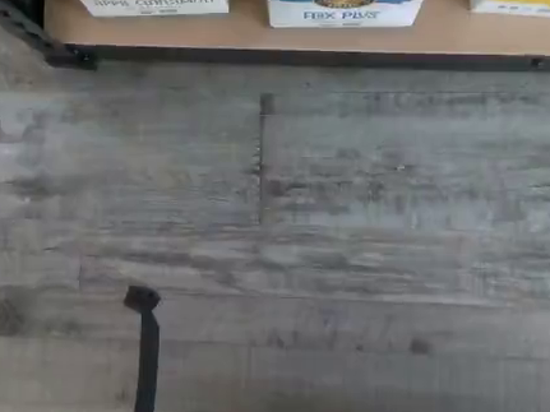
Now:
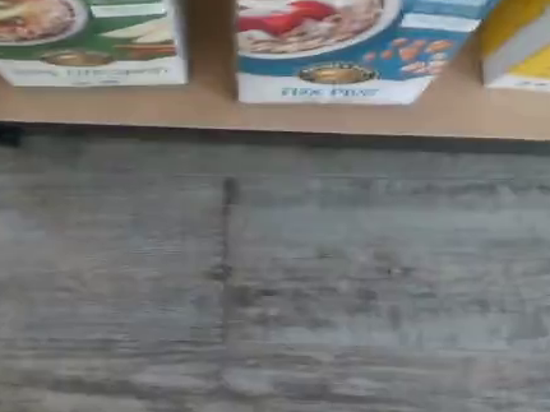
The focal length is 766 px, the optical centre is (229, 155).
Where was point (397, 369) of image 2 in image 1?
[401, 245]
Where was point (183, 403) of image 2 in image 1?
[228, 271]
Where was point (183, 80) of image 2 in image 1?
[226, 9]
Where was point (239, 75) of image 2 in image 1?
[269, 2]
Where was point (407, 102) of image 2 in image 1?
[407, 25]
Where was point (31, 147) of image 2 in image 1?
[105, 70]
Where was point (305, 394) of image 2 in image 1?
[326, 265]
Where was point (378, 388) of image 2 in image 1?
[385, 260]
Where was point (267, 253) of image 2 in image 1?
[295, 153]
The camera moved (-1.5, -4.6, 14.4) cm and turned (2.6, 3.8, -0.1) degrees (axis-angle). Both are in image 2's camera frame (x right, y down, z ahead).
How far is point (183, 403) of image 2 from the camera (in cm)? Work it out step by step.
Same point in image 1: (228, 271)
Lens distortion: small
With the camera's turn undone = (228, 271) rotated by (-2.6, -3.8, 0.1) degrees = (177, 307)
Shift in y = 307 - 403 = -96 px
Pixels from centre = 307 - 155 = 152 px
Depth = (focal length · move down - pixels from centre · move ahead) / shift = (766 · (-4.6) - 152 · 14.4) / (-96) = (-3523.6 - 2188.8) / (-96) = -5712.4 / (-96) = 59.5 cm
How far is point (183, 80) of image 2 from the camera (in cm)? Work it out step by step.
Same point in image 1: (226, 9)
Lens distortion: small
With the camera's turn undone = (226, 9) rotated by (-2.6, -3.8, 0.1) degrees = (176, 44)
Shift in y = 44 - 80 = -36 px
Pixels from centre = 44 - 155 = -111 px
Depth = (focal length · move down - pixels from centre · move ahead) / shift = (766 · (-4.6) - (-111) · 14.4) / (-36) = (-3523.6 - (-1598.4)) / (-36) = -1925.2 / (-36) = 53.5 cm
